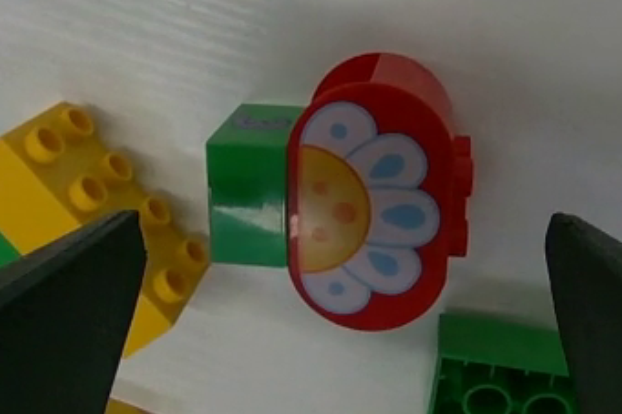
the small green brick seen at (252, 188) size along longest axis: 4 centimetres
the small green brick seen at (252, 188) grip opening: 2 centimetres
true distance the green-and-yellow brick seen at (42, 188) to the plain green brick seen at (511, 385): 13 centimetres
